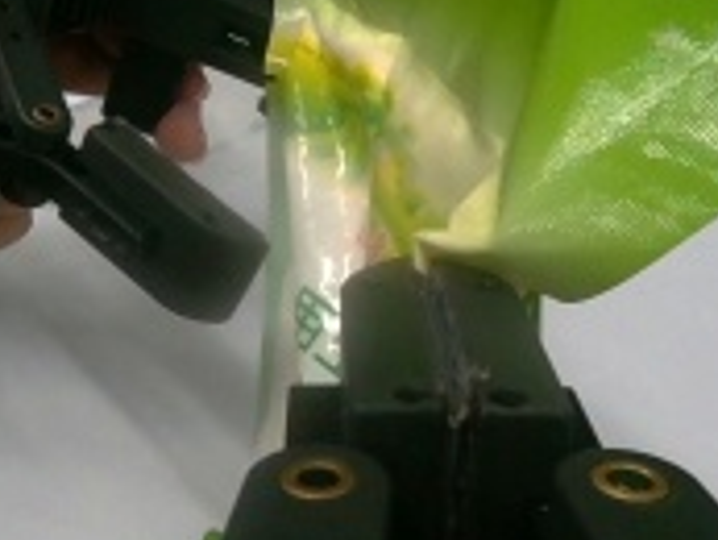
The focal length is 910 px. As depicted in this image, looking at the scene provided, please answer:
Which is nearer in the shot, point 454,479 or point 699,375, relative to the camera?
point 454,479

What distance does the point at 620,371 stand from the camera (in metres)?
0.327

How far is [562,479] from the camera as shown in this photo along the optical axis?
0.073 metres

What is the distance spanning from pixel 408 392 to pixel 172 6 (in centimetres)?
17.3

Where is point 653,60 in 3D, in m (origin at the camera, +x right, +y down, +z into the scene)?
(0.037, -0.026, 0.116)

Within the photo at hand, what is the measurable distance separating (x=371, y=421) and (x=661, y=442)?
0.827ft

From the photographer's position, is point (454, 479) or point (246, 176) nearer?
point (454, 479)

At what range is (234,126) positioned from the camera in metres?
0.433

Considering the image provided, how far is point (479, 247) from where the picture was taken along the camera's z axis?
109mm

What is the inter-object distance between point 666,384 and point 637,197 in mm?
232

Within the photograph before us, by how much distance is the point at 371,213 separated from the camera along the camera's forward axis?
128 mm

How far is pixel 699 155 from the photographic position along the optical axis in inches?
4.34

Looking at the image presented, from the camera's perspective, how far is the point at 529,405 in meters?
0.078

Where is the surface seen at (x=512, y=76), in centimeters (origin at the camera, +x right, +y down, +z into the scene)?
(2.1, -2.7, 12.6)

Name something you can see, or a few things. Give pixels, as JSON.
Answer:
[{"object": "bag", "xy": [533, 68]}]

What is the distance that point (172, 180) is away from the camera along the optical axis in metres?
0.173

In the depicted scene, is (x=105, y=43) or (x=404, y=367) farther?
(x=105, y=43)
